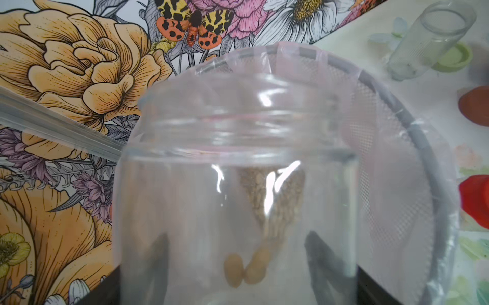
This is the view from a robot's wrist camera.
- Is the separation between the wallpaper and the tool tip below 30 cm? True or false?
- false
